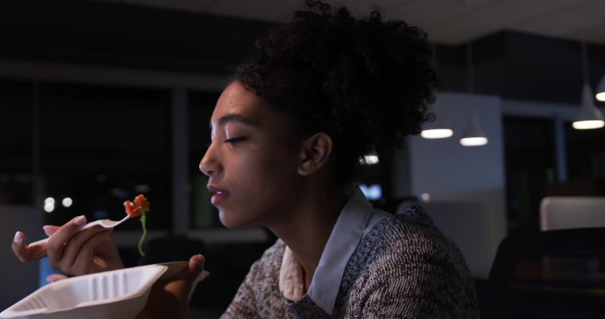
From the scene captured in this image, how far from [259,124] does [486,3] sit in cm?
469

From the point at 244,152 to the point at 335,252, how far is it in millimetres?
210

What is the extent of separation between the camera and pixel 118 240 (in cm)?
595

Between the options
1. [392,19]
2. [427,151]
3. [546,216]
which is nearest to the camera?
[392,19]

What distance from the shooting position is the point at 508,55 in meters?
6.18

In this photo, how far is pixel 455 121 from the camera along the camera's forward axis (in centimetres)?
749

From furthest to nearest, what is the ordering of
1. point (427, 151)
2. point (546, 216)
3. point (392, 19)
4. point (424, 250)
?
point (427, 151) > point (546, 216) > point (392, 19) > point (424, 250)

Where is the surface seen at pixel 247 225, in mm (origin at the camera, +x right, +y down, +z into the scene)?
(-88, 106, 1050)

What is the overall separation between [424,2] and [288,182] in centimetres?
451

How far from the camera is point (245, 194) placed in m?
1.02

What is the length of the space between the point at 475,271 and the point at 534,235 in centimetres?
265

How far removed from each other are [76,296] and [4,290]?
1.73 metres

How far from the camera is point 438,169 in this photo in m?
7.45

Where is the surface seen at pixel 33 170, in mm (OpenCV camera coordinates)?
(-2408, 95, 5936)

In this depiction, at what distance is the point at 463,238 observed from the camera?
149 inches

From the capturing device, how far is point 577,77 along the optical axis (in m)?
7.18

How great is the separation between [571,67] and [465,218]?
3.64 metres

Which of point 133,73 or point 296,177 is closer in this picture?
point 296,177

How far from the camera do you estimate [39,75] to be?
5.87m

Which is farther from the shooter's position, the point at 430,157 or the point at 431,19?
the point at 430,157

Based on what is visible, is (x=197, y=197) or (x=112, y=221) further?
(x=197, y=197)

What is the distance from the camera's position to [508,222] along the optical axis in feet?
27.1

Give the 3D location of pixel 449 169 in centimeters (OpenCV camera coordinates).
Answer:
(171, 11, 753)
